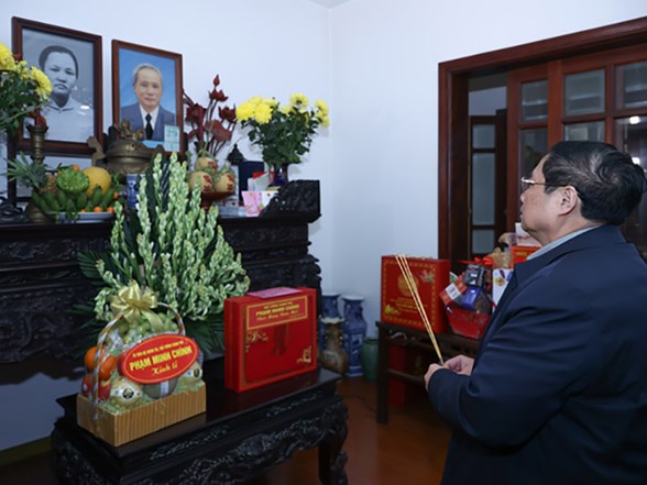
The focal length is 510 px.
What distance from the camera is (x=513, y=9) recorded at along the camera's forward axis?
2.93 meters

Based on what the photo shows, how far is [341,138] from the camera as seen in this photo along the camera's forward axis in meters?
3.93

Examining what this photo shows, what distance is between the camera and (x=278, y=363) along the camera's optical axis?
6.35ft

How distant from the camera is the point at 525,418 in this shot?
1039 mm

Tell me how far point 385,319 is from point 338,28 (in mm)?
2253

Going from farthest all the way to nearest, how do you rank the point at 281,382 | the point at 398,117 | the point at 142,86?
the point at 398,117
the point at 142,86
the point at 281,382

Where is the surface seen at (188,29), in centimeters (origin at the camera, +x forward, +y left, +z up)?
(307, 81, 128)

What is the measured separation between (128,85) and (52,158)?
554 mm

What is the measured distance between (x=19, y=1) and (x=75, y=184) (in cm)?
112

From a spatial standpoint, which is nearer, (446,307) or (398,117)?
(446,307)

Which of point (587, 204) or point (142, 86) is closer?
point (587, 204)

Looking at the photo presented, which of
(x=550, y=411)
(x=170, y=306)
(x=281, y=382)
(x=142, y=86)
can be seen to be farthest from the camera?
(x=142, y=86)

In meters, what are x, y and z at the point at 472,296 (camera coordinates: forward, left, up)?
(2.62, -0.76, -0.27)

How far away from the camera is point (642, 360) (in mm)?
1071

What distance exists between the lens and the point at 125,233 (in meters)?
1.90

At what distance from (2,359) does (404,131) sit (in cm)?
268

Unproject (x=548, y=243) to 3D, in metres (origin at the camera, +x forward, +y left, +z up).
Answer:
(1.28, -0.56, 0.00)

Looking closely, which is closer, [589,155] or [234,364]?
[589,155]

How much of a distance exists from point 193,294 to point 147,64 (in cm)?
158

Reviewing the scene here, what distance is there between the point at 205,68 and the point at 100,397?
228cm

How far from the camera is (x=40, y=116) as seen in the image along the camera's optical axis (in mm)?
2292

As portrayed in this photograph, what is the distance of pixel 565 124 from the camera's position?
116 inches

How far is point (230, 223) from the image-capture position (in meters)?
2.38
